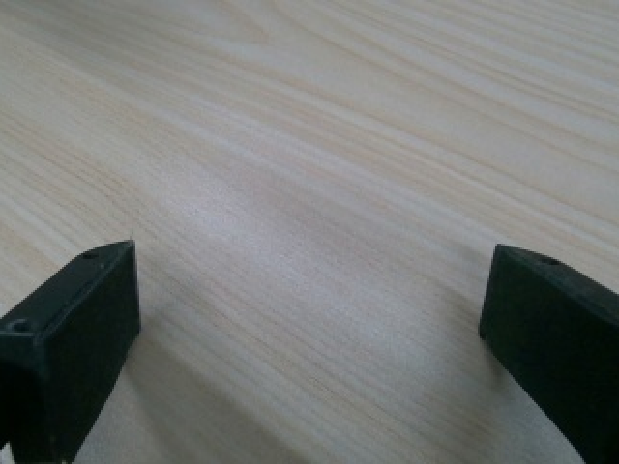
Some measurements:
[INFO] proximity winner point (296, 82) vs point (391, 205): Point (391, 205)
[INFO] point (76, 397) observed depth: 6.0 centimetres
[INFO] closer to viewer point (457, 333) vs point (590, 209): Point (457, 333)
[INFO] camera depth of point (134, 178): 11.8 centimetres
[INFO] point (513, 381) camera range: 10.1 centimetres
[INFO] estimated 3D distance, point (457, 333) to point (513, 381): 1.6 centimetres
